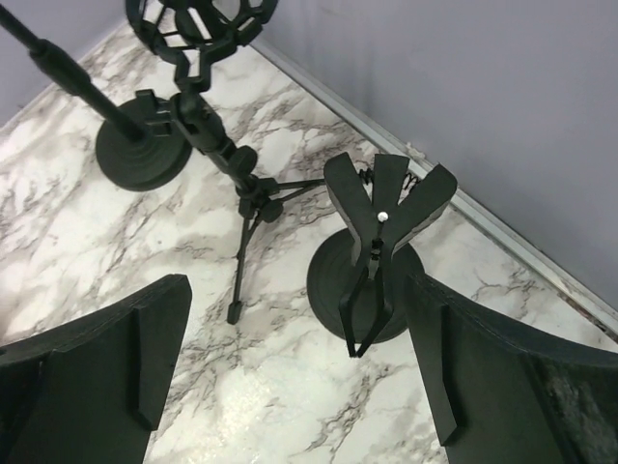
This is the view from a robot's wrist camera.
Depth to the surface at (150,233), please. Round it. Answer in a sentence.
It's about 40 cm away.
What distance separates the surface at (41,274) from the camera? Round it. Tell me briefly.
Roughly 40 cm.
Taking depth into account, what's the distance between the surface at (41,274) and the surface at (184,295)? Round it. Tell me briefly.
Close to 35 cm.
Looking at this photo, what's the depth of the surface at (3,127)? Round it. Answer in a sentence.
The camera is 45 cm from the surface at (3,127).
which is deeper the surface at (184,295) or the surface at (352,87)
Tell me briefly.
Farther: the surface at (352,87)
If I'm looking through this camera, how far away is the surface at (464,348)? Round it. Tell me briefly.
Roughly 9 cm.
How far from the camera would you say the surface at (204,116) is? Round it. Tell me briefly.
Somewhere near 21 cm.
